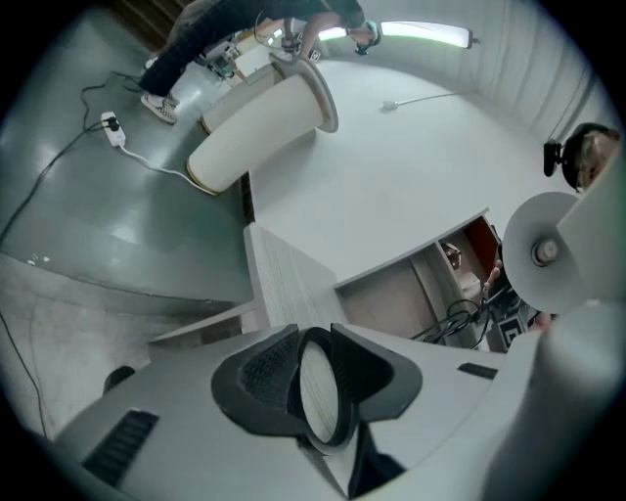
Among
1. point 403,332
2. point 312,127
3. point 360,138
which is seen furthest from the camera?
point 360,138

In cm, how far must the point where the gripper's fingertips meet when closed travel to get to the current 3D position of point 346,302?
45.4

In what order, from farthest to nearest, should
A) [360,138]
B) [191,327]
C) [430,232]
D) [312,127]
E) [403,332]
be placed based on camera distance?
[360,138]
[312,127]
[430,232]
[403,332]
[191,327]

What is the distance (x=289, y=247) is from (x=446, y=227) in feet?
2.117

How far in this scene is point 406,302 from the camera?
1.492 feet

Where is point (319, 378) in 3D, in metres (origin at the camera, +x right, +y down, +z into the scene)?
(0.008, 0.154, 0.147)

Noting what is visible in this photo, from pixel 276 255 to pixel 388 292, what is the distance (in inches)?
17.97

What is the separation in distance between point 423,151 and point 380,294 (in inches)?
30.98

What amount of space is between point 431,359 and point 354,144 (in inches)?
40.33

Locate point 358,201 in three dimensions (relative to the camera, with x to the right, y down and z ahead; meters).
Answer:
(0.217, -0.238, 0.660)

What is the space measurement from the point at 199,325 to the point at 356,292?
489 millimetres

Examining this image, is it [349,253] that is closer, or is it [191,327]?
[191,327]

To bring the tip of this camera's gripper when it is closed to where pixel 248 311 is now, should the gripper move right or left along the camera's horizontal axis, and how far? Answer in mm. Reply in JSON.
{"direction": "left", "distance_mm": 96}

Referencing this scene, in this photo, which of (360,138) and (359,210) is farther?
(360,138)

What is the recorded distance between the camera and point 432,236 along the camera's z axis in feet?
1.639

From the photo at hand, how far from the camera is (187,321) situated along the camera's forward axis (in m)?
0.450

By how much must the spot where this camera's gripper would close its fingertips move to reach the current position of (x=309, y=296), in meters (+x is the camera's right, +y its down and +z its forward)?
(-0.013, 0.022, 0.133)

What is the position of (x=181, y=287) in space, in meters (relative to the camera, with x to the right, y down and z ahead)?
(-0.446, 0.122, 0.398)

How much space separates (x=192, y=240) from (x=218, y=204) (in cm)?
32.2

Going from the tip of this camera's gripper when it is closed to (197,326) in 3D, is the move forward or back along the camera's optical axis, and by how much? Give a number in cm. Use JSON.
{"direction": "forward", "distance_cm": 10.2}

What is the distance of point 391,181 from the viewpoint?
624 millimetres

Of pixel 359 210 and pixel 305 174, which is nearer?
pixel 359 210

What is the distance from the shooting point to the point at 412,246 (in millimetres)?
523

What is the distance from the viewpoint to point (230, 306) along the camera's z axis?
22.90 inches

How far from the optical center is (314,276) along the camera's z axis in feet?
1.035

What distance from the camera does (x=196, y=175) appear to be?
581 mm

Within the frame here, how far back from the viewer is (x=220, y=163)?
0.595 meters
